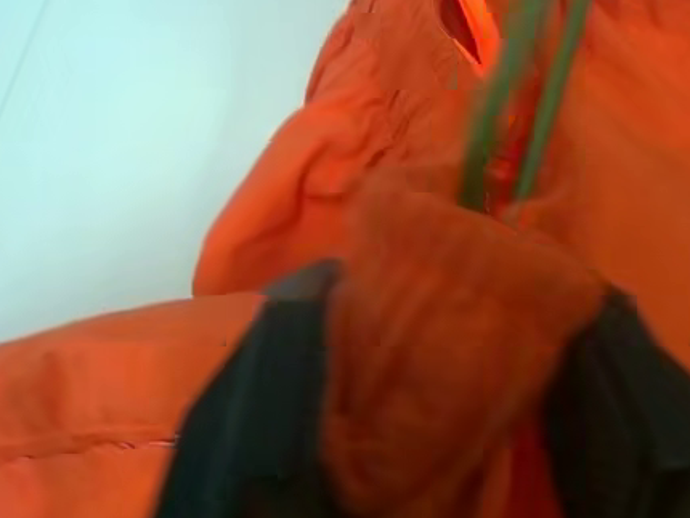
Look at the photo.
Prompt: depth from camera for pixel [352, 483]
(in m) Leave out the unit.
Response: 0.065

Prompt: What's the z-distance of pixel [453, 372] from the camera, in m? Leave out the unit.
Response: 0.065

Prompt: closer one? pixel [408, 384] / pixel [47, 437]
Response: pixel [408, 384]

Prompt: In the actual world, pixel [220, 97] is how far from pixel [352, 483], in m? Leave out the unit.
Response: 0.202

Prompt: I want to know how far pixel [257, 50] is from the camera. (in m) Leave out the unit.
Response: 0.242

